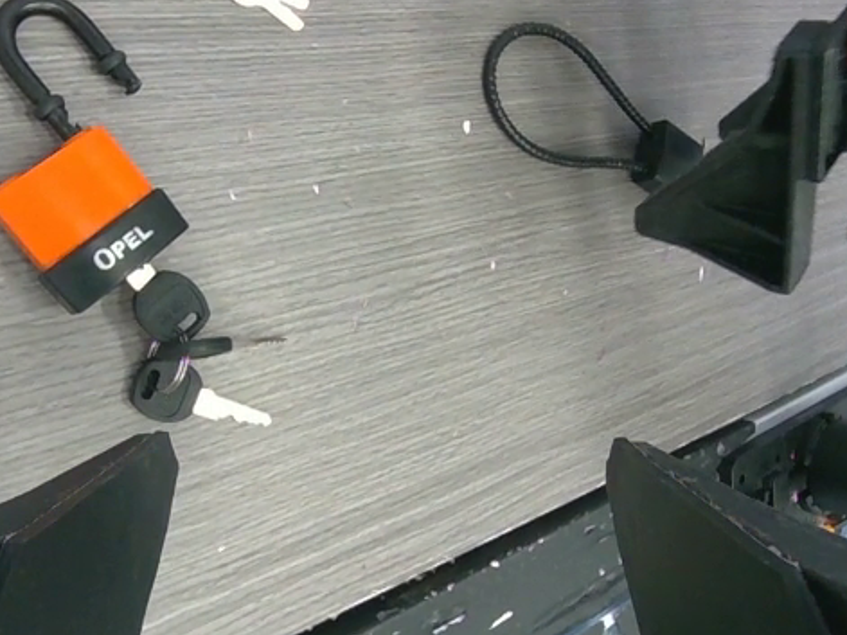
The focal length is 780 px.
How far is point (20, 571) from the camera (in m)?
0.087
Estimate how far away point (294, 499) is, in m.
0.307
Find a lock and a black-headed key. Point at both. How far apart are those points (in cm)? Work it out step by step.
Lock: pixel (81, 209), depth ~ 23.2 cm
Black-headed key: pixel (171, 312), depth ~ 25.6 cm
Offset in the image plane ~ 3.6 cm
Depth offset = 25.6 - 23.2 = 2.4 cm
Total distance = sqrt(offset in the image plane**2 + depth offset**2) = sqrt(3.6**2 + 2.4**2) = 4.3 cm
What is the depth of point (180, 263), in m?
0.273
